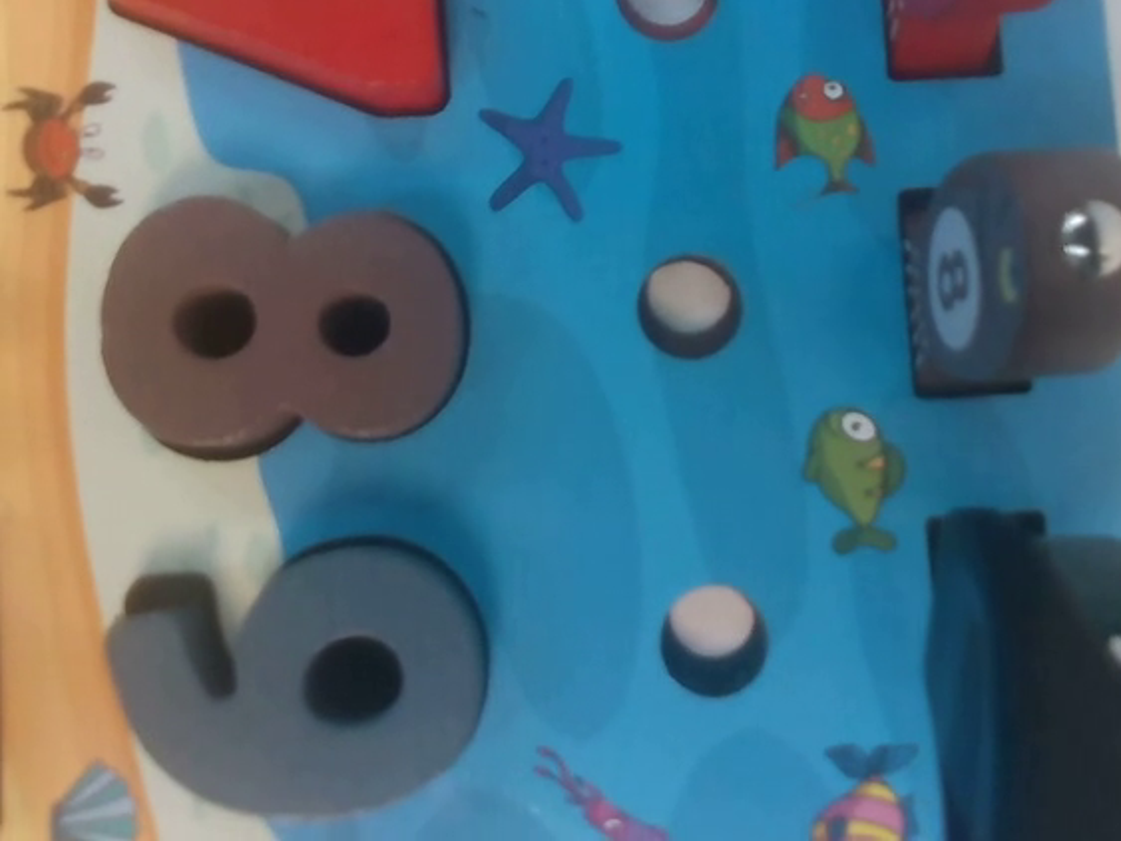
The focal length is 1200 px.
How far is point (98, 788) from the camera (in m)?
0.133
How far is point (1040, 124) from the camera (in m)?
0.146
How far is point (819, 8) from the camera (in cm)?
14.6
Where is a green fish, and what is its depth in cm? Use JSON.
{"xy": [857, 467], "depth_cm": 14.0}
